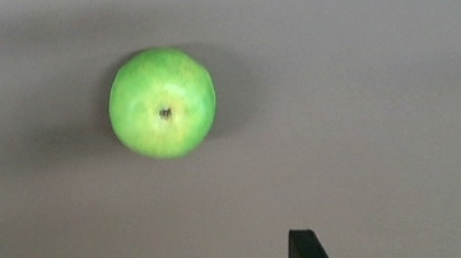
Question: Robot, how far forward along the tool axis is the apple at (163, 92) from your fingertips? Tell me briefly.
Answer: 0.179 m in the pointing direction.

Question: sideways offset the apple at (163, 92) vs gripper
Tell me briefly.
Answer: Just about 0.004 m to the right.

